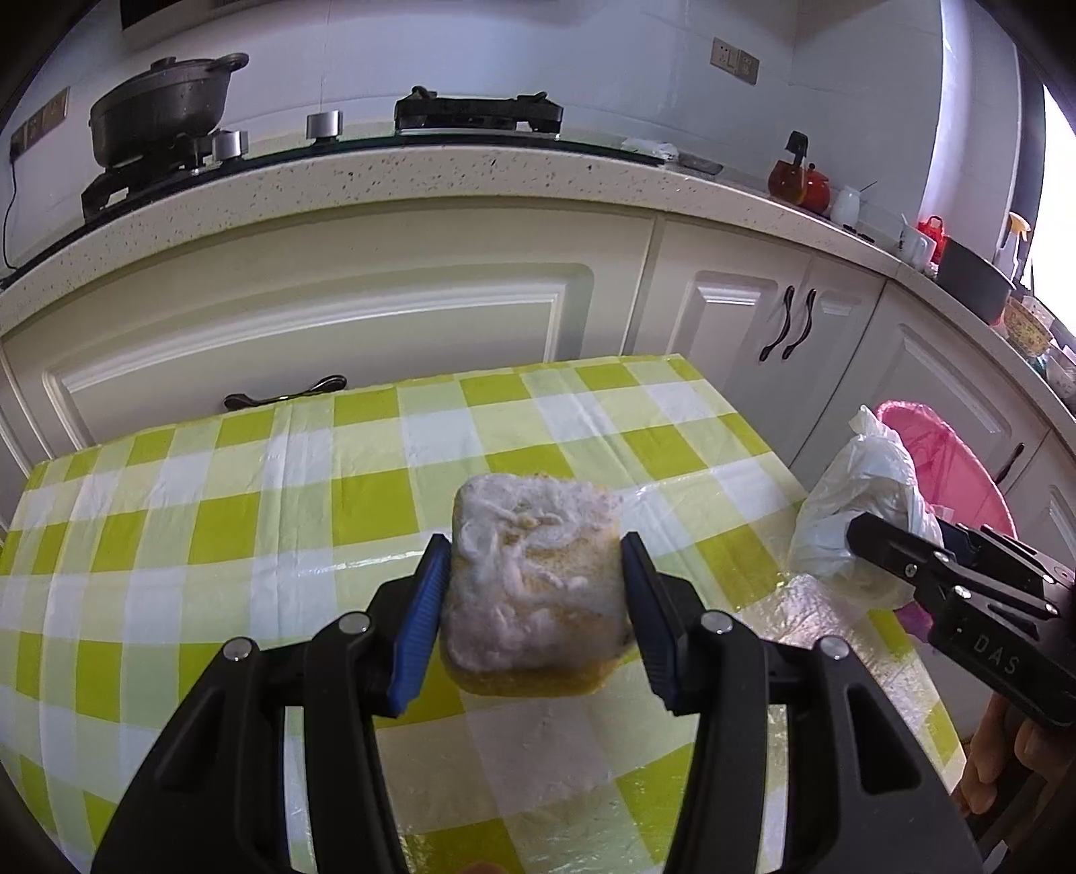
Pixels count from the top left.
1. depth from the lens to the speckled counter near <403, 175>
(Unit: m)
Approx. 0.238m
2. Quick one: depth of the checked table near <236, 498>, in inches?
Approx. 9.5in
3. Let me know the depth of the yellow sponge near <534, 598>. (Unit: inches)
Approx. 3.9in
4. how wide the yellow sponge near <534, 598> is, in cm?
Approx. 4.6cm
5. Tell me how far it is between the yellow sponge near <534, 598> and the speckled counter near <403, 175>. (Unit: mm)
Approx. 282mm
